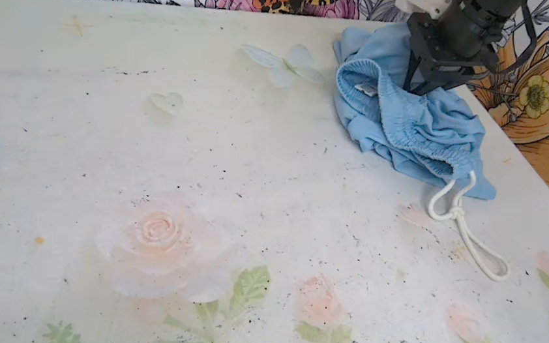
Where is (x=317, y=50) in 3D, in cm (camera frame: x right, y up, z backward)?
(6.8, 16.3, -66.3)

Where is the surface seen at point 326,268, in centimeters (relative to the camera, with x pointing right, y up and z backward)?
(5.2, -8.9, -41.5)

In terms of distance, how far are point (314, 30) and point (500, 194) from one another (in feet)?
1.174

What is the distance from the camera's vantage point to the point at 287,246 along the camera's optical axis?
16.55 inches

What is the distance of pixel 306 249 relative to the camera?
0.424 m

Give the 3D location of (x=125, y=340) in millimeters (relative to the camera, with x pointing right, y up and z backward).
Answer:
(-107, -117, -325)

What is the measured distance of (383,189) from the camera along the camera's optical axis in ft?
1.683

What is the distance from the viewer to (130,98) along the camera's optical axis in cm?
48.4

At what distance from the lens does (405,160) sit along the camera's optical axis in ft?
1.818

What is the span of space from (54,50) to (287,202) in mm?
282

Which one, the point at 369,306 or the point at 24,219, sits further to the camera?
the point at 369,306

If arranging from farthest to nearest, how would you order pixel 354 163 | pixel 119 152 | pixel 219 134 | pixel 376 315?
1. pixel 354 163
2. pixel 219 134
3. pixel 119 152
4. pixel 376 315

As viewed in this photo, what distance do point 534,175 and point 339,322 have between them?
1.449 ft

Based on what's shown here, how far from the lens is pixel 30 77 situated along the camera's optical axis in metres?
0.464

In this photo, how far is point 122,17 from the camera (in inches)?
22.45

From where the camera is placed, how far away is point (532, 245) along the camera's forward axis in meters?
0.530

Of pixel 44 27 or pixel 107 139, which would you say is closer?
pixel 107 139

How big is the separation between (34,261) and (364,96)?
398 mm

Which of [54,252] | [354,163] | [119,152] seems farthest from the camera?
[354,163]

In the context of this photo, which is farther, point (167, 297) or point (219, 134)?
point (219, 134)

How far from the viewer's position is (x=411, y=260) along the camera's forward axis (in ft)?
1.486

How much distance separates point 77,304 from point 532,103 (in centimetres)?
73.1

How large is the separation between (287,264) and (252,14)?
394 mm
